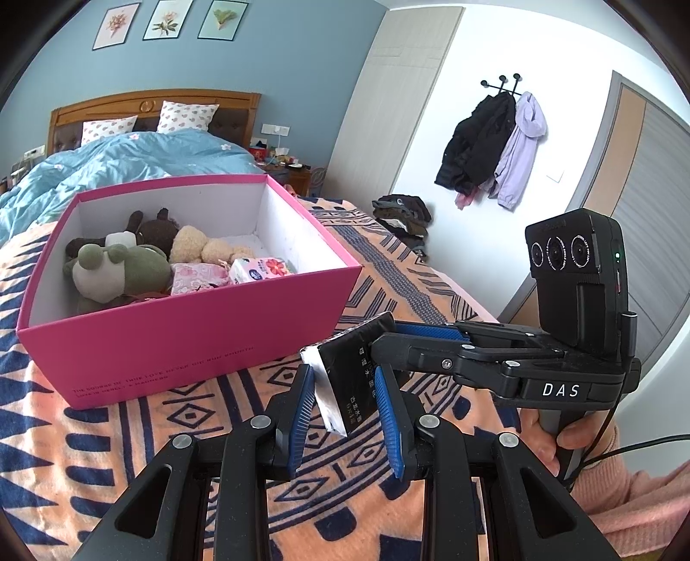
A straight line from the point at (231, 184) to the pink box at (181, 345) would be 257 mm long.
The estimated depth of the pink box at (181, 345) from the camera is 167 mm.
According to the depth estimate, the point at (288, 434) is 73 mm from the camera.
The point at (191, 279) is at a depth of 240 mm.
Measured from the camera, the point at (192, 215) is 316 mm away.
